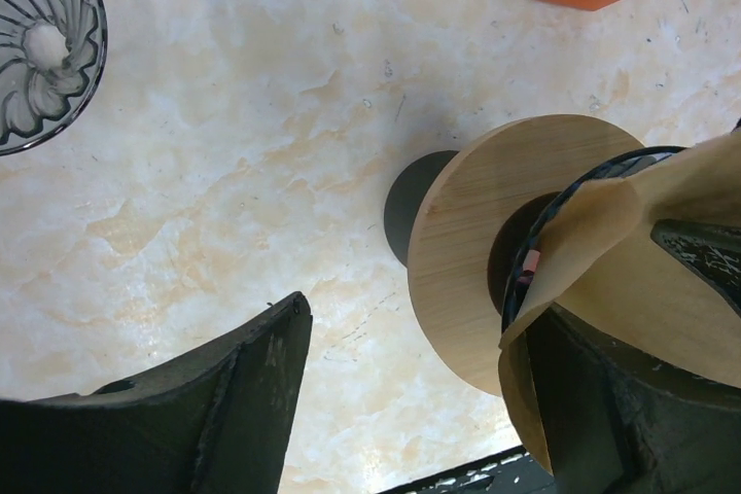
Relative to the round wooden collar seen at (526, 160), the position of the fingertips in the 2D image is lower.
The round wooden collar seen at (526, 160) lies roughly 69 mm from the fingertips.
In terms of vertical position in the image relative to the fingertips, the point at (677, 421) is further down.
